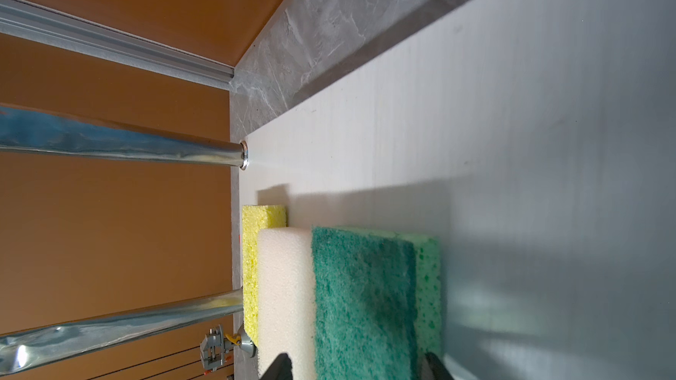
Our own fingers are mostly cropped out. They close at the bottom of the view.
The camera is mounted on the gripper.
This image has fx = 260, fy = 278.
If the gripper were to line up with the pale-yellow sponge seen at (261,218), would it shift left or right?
Easy: left.
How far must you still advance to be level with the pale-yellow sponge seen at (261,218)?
Roughly 0.129 meters ahead of the tips.
